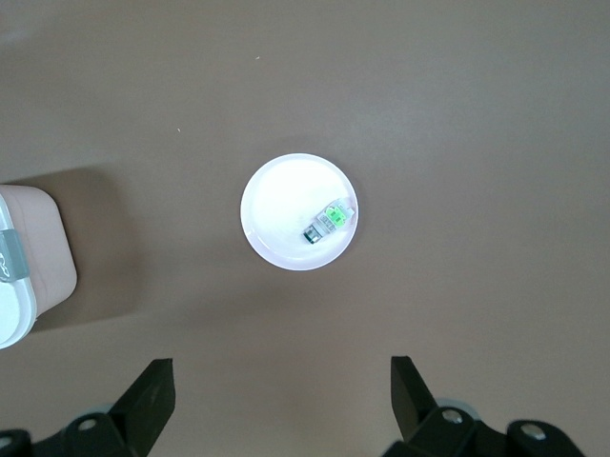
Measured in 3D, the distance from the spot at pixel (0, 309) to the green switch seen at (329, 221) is 45 centimeters.
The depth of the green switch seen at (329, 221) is 57 centimeters.
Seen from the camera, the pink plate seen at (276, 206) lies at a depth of 59 centimeters.
